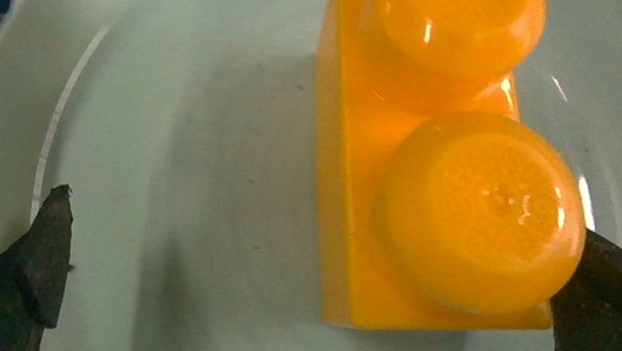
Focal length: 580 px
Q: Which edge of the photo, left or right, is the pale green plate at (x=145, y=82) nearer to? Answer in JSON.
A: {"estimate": "left"}
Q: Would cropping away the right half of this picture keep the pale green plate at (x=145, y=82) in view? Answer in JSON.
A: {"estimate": "yes"}
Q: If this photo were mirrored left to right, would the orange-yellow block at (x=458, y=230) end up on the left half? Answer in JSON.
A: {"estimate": "yes"}
